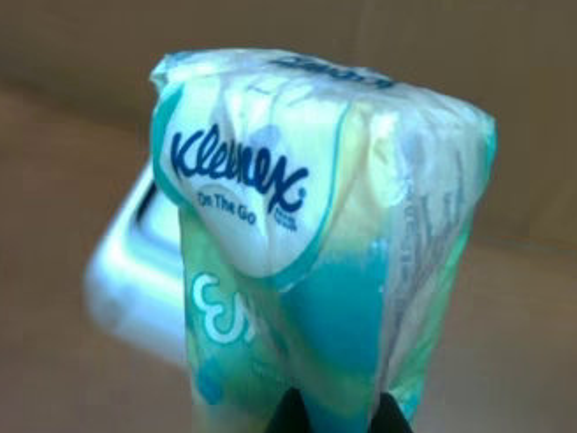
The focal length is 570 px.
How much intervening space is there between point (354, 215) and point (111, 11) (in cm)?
34.1

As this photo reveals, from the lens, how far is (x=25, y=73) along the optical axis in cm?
45.3

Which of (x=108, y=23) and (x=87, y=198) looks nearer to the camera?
(x=108, y=23)

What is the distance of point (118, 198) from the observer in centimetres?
40.5

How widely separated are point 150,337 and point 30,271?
9.5 centimetres

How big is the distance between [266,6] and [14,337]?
0.790 ft

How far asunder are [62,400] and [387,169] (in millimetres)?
317

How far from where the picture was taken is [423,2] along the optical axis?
0.275 m

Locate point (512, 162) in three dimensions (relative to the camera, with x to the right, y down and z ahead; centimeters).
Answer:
(14.0, -3.3, 34.1)

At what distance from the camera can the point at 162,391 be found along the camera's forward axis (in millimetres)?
340

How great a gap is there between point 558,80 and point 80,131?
327 millimetres

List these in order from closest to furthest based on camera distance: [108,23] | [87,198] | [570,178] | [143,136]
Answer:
[570,178] → [108,23] → [87,198] → [143,136]

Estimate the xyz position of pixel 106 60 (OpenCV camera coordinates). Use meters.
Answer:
(-0.124, -0.108, 0.410)

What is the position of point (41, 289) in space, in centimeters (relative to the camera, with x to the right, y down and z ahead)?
(-15.0, 4.5, 37.0)

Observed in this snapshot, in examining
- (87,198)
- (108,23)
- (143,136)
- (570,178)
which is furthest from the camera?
(143,136)

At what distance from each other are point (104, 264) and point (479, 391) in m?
0.232

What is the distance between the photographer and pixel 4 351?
350mm

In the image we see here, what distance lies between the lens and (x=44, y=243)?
15.19 inches

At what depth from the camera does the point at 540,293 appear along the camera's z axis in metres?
0.378

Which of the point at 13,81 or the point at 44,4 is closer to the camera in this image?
the point at 44,4

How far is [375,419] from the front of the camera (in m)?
0.078

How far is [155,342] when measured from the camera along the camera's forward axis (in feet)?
1.123

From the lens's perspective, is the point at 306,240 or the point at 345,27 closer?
the point at 306,240
